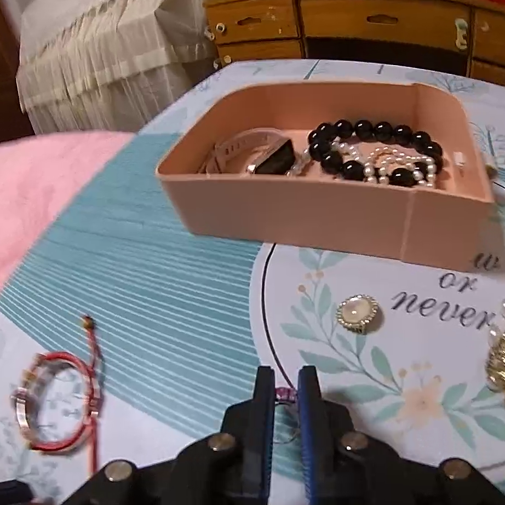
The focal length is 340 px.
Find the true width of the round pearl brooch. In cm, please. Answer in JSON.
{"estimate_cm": 1.8}
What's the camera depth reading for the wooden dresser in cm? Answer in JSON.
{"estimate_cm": 67.5}
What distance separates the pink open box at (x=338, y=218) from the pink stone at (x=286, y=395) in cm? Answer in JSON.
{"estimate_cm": 8.6}
